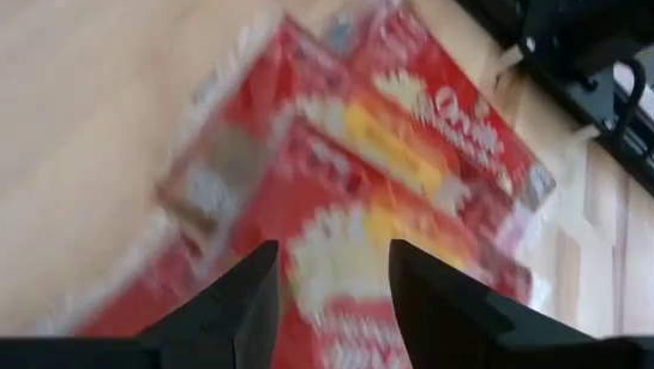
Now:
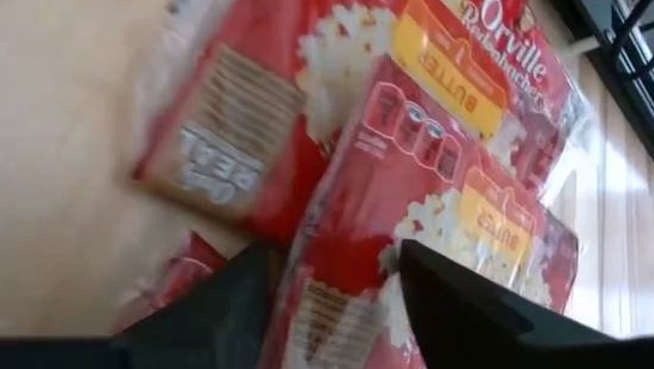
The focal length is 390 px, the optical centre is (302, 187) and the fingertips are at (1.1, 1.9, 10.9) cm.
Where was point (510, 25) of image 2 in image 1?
[467, 113]
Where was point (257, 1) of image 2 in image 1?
[246, 94]
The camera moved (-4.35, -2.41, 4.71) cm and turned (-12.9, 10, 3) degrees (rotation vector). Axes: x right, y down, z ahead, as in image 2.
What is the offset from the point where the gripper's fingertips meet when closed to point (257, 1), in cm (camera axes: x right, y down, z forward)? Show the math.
Same point in image 1: (246, 94)
Lens distortion: small
Corrected for the turn = (246, 94) rotated by (12.9, -10, -3) degrees = (157, -7)
Parallax in x = 157 - 257 = -100 px
Pixels from centre = 157 - 302 = -145 px
Depth = (focal length · move right - pixels from centre · move ahead) / parallax = (390 · (-4.35) - (-145) · 4.71) / (-100) = (-1696.5 - (-682.95)) / (-100) = -1013.55 / (-100) = 10.1 cm
Right of the camera = (x - centre x) · depth / focal length = (257 - 302) · 10.1 / 390 = -1.2 cm
Down from the camera = (y - centre y) · depth / focal length = (1 - 187) · 10.1 / 390 = -4.8 cm
Offset = (right, down, depth) - fingertips = (-1.2, -4.8, 10.1) - (1.1, 1.9, 10.9) = (-2.3, -6.7, -0.8) cm
Is that point where the fingertips would close? no
